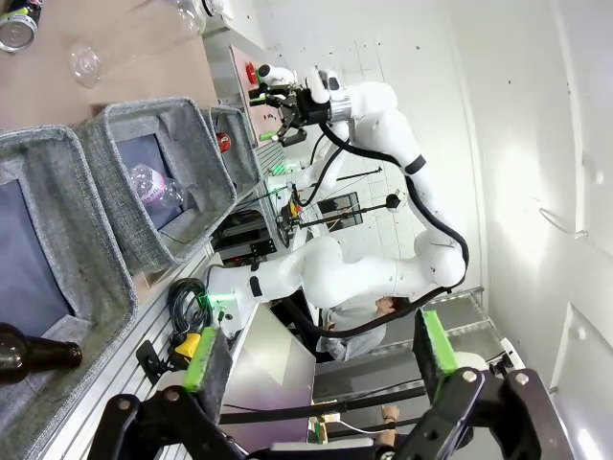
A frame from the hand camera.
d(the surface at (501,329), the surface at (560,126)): 265 centimeters
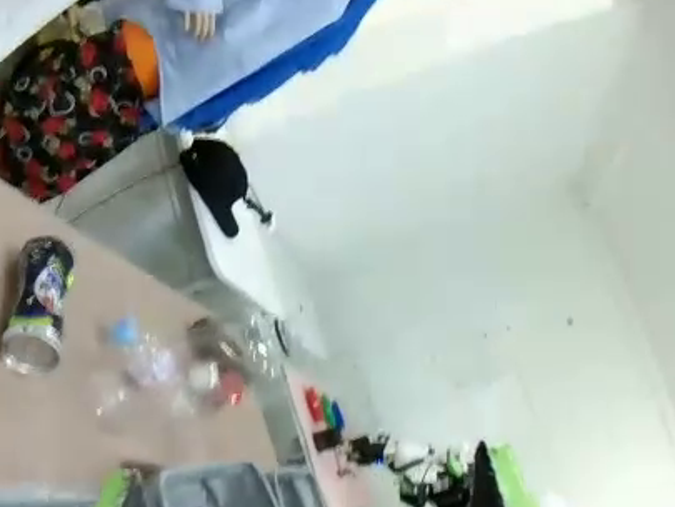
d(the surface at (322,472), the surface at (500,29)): 184 centimeters
